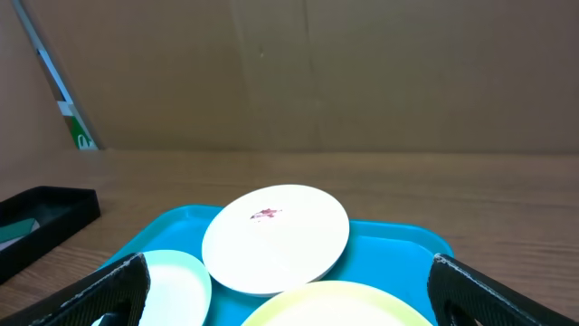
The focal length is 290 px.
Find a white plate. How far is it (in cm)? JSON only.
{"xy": [275, 237], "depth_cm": 39.6}
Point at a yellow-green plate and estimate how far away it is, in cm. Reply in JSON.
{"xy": [339, 306], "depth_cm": 28.0}
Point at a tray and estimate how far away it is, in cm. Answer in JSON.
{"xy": [397, 244], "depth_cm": 35.8}
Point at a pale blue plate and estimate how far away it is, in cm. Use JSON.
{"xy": [176, 285], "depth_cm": 34.2}
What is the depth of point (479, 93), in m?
0.50
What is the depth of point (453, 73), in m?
0.50
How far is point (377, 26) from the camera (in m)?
0.51
